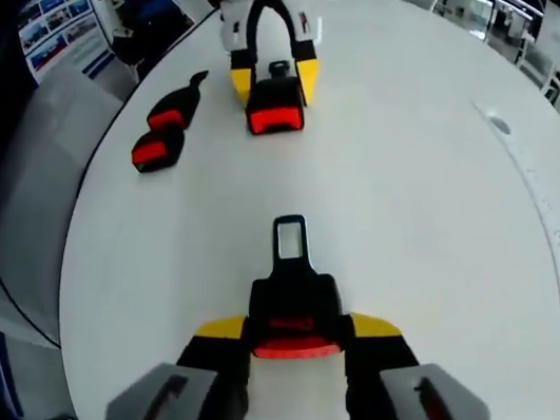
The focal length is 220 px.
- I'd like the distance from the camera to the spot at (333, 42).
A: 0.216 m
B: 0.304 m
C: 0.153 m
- B: 0.304 m
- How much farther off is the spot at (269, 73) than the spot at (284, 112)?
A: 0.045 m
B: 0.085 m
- B: 0.085 m
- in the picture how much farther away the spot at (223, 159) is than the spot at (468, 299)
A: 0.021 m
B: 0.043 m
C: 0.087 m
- C: 0.087 m
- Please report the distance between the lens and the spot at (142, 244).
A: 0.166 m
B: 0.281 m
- A: 0.166 m
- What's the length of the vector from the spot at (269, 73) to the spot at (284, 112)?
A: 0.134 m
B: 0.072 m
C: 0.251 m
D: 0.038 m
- A: 0.134 m
